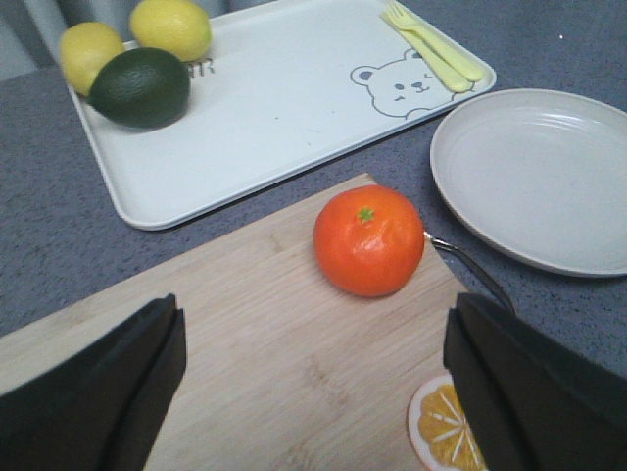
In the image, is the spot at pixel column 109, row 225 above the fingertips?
Yes.
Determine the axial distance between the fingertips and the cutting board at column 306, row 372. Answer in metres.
About 0.14 m.
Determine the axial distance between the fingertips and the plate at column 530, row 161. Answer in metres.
About 0.30 m.
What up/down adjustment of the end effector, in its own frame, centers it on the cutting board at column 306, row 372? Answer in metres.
Go 0.11 m down.
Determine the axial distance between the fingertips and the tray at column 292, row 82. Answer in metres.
About 0.39 m.
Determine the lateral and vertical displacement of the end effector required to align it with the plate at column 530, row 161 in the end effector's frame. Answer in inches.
You'd move 7 in right and 1 in down.
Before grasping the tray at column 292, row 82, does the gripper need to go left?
yes
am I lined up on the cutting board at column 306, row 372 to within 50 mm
no
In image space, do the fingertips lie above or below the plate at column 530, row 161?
In the image, the fingertips are below the plate at column 530, row 161.
